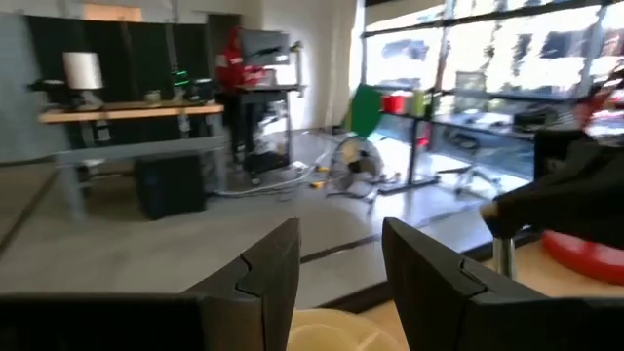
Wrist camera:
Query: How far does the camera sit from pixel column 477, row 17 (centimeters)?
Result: approx. 313.3 centimeters
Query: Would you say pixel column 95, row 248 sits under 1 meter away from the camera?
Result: no
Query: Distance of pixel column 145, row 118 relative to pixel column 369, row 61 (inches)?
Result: approx. 115.2 inches
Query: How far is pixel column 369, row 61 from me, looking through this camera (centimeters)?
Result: approx. 430.7 centimeters
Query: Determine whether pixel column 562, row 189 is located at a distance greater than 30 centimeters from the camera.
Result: no
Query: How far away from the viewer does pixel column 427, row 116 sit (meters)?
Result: approx. 2.418 meters
